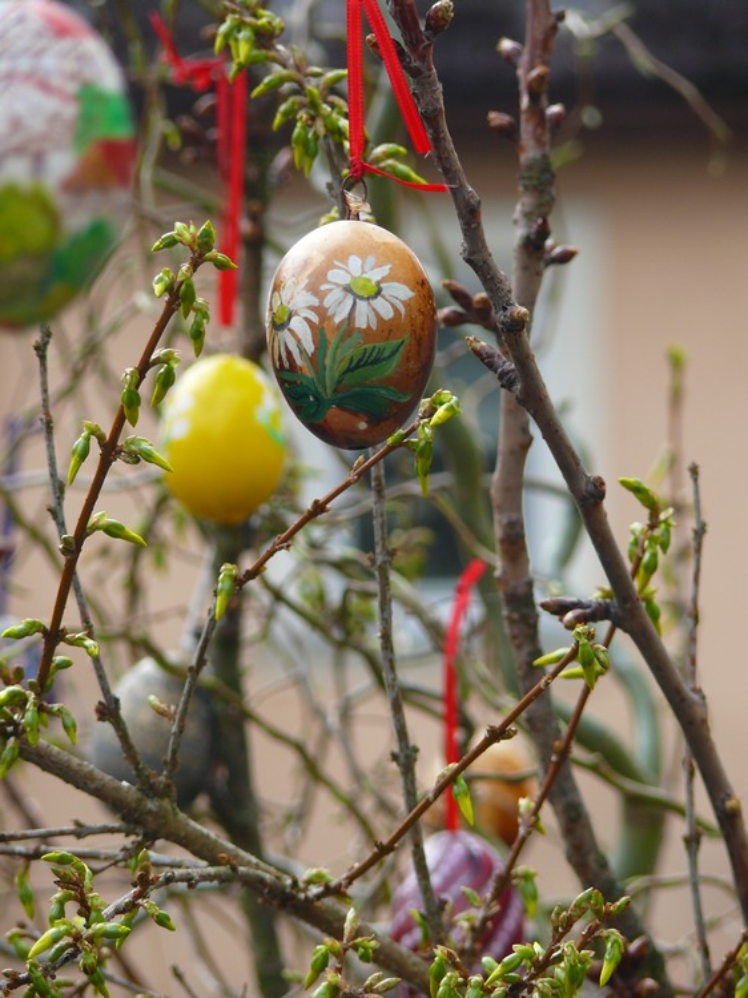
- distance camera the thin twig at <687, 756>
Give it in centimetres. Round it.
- roughly 55 centimetres
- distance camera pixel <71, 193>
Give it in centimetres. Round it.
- roughly 73 centimetres
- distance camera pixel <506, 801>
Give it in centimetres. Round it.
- roughly 82 centimetres
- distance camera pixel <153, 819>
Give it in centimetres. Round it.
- roughly 48 centimetres
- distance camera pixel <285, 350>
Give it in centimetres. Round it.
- roughly 49 centimetres
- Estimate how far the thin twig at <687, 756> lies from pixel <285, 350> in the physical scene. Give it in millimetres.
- roughly 171 millimetres
